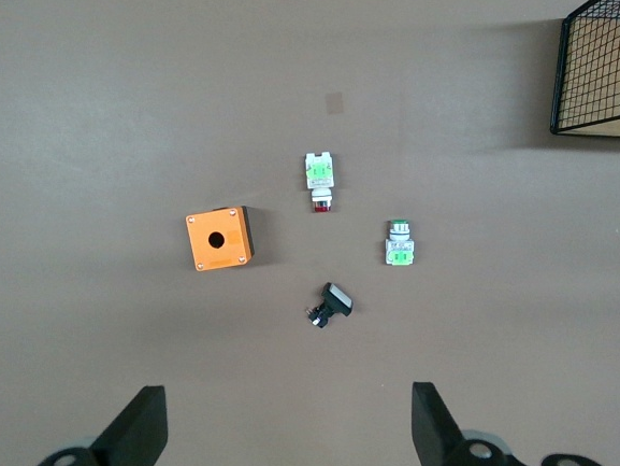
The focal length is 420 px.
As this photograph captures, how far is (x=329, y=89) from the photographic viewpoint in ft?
1.936

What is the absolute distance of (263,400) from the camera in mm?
655

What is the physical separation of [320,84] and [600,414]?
663 mm

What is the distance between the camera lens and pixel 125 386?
2.169ft

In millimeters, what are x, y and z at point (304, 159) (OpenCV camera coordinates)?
(-8, -106, 605)

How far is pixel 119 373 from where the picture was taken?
25.93 inches

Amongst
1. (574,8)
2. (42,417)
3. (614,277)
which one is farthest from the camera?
(42,417)

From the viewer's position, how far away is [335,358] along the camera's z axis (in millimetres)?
641

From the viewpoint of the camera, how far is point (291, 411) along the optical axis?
2.150 ft

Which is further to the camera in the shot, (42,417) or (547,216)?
(42,417)

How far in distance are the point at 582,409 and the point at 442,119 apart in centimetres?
50.0

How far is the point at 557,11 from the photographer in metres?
0.564

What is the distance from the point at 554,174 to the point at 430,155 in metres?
0.183

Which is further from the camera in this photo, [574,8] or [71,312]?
[71,312]

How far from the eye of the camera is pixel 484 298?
2.031ft

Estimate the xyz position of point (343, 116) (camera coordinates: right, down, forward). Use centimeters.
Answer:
(4.8, -16.6, 59.4)

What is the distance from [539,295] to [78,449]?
2.131 ft

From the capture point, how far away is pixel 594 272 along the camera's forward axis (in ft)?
1.992

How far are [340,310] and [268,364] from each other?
0.492 feet

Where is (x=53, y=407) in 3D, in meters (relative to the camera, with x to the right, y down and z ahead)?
(-0.413, 0.280, 0.671)

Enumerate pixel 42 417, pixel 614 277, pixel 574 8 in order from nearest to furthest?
pixel 574 8, pixel 614 277, pixel 42 417

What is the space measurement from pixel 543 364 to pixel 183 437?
0.580 meters

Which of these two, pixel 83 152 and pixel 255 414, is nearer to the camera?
pixel 83 152
